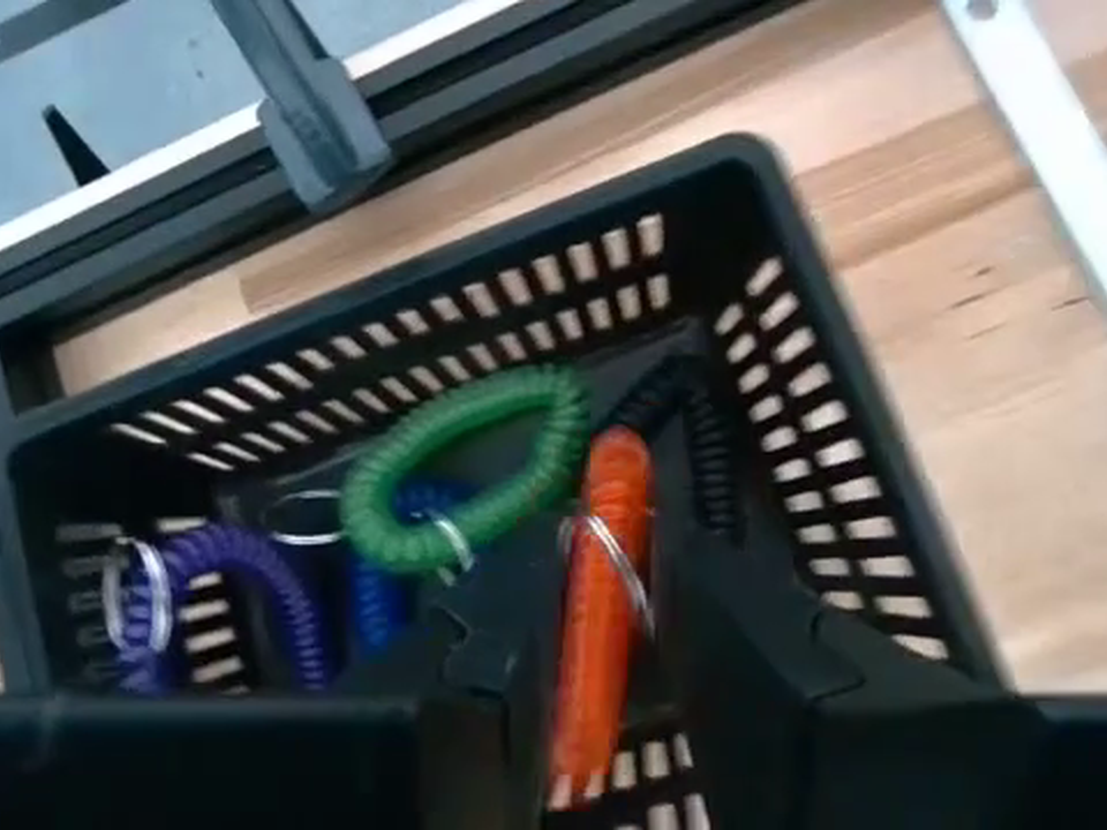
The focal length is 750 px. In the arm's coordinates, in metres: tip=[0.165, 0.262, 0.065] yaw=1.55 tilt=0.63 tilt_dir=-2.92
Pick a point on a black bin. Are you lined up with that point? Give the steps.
Black bin: pixel (810, 395)
Spot straight below the gripper: (636, 577)
Gap right in the picture ≈ 0.035 m
Gap up in the picture ≈ 0.030 m
Picture right, in the arm's axes = (cos(yaw), sin(yaw)) = (cos(1.55), sin(1.55)) = (0.021, 1.000)
Picture up, in the arm's axes = (-sin(yaw), cos(yaw)) = (-1.000, 0.021)
Move = gap right · picture right + gap up · picture up = 0.035 · (0.021, 1.000) + 0.030 · (-1.000, 0.021) = (-0.029, 0.036) m
Target = tip + move = (0.165, 0.262) + (-0.029, 0.036) = (0.136, 0.298) m
Length of the move = √((-0.029)² + 0.036²) = 0.046 m
Lined up (within 0.02 m)? 0.046 ≥ 0.02, so no
